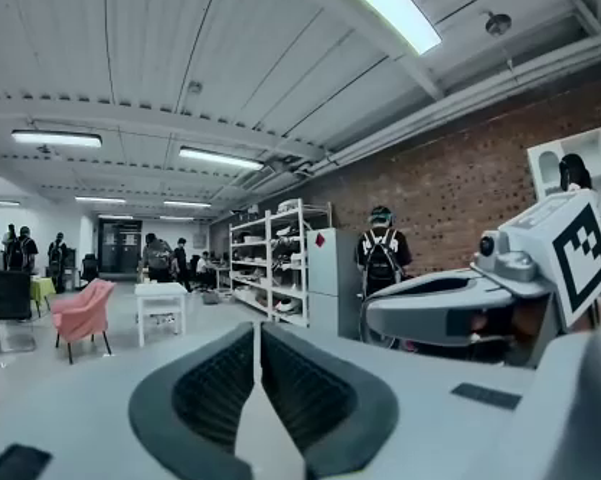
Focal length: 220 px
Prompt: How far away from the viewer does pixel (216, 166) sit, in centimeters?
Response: 378.9 centimeters.

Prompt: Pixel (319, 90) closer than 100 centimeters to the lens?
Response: no

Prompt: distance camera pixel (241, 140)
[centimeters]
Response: The camera is 252.9 centimeters from pixel (241, 140).

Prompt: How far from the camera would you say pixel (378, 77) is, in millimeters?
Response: Maybe 1842 millimeters.

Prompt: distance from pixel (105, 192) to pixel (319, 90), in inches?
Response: I get 218.6 inches.

